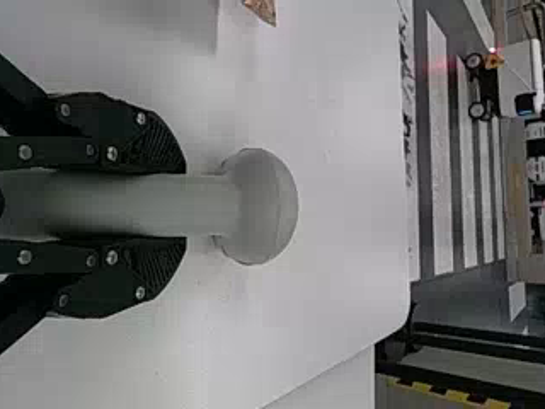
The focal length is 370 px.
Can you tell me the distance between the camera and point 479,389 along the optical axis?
3.796ft

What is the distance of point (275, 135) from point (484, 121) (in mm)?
5109

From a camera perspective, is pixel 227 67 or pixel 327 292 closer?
pixel 227 67

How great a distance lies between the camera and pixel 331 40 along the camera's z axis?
0.40m

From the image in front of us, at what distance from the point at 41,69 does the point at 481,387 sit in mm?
1418

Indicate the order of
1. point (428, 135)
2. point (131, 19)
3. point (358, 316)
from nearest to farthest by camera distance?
point (131, 19), point (358, 316), point (428, 135)

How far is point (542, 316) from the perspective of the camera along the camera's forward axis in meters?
9.39

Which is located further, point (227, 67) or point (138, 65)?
point (227, 67)

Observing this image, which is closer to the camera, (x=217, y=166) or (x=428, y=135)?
(x=217, y=166)

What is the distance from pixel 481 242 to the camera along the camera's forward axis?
13.606 ft

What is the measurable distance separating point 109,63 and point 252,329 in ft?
0.68

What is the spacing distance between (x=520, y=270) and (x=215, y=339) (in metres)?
6.50

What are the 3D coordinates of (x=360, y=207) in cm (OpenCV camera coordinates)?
(10.3, 0.3, 42.7)

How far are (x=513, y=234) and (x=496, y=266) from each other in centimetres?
137.9

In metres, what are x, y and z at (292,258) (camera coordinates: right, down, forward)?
(0.018, 0.048, 0.330)

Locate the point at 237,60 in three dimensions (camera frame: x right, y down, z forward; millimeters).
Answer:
(-27, -113, 293)

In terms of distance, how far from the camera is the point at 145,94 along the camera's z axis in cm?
23.4

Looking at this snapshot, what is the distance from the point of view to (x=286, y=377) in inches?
12.48

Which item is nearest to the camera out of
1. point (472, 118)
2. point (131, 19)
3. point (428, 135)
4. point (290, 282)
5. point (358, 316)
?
point (131, 19)

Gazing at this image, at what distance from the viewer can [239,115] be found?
0.956 feet

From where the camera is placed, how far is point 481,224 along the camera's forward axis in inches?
165.05

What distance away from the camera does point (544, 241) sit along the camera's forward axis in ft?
24.95

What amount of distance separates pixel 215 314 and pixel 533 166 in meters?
9.26
